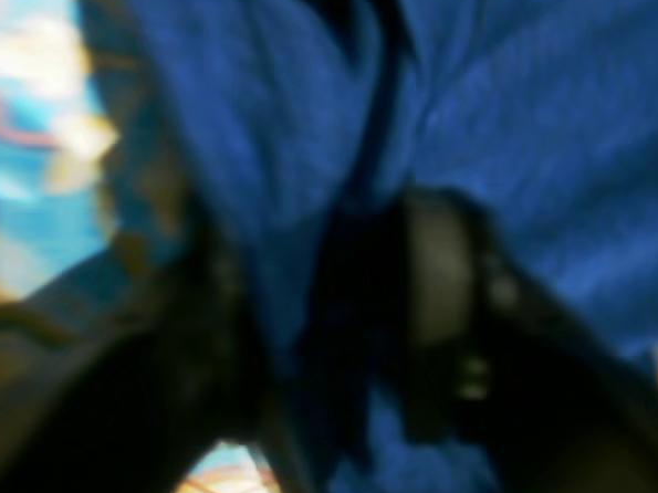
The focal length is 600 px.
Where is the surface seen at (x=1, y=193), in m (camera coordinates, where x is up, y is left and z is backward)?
(0.009, 0.058, -0.109)

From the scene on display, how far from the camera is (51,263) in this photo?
0.116 m

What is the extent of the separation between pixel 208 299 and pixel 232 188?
2.6 centimetres

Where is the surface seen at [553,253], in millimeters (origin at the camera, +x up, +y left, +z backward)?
(-2, -70, -185)

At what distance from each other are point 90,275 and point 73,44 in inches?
1.70

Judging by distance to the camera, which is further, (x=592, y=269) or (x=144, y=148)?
(x=592, y=269)

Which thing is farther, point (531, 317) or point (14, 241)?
point (14, 241)

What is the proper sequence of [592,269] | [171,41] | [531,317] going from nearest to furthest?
[531,317] → [171,41] → [592,269]

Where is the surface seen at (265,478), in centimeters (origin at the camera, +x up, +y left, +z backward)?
(-5.8, 1.6, -14.8)

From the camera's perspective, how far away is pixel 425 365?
3.72 inches

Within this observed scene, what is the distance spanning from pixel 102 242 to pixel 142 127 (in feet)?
0.078

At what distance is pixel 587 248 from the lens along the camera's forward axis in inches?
7.58

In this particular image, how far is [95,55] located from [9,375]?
0.202ft

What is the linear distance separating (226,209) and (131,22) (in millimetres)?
37

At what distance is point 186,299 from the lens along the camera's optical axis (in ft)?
0.303

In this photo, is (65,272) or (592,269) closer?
(65,272)

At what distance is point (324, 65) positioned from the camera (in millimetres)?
116

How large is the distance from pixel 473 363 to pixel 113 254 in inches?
2.90

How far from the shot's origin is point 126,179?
0.397 feet

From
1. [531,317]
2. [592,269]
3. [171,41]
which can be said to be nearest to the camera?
[531,317]

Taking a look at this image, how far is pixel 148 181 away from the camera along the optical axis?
0.123 metres

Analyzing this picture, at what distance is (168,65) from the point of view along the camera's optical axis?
0.107 metres

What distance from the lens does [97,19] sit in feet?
0.363
